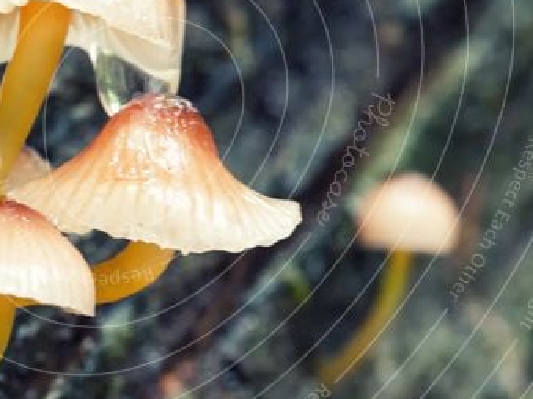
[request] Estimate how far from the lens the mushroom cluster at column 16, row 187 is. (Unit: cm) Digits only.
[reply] 13.3
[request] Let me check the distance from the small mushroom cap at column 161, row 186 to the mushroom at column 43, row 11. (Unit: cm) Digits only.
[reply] 1.6
